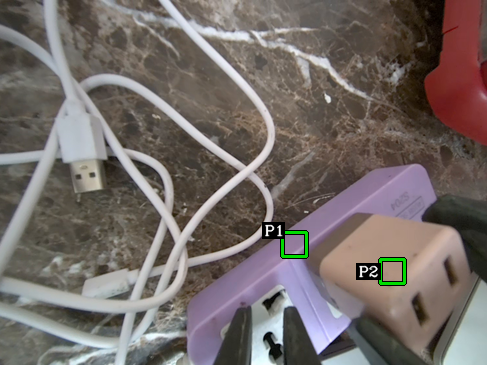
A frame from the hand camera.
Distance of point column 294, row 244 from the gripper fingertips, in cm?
3.5 centimetres
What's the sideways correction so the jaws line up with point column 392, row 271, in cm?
4.0 centimetres right
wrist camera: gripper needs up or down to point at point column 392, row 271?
up
